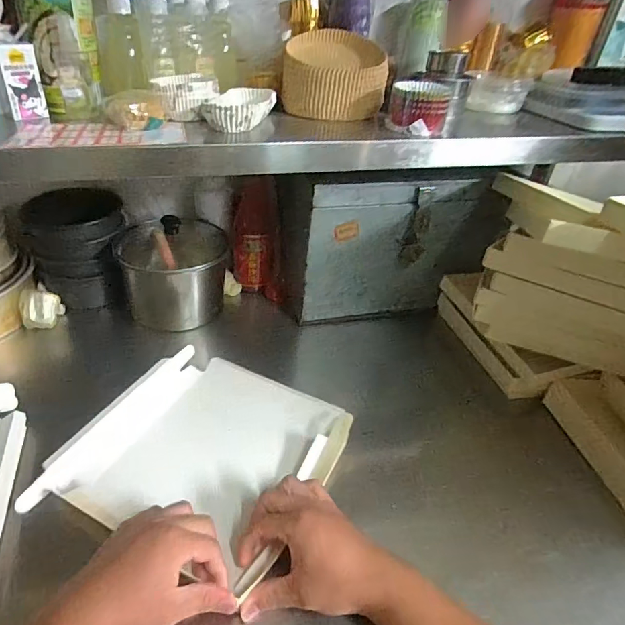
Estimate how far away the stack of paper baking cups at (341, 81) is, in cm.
66.2
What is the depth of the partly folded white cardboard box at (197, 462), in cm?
54.9
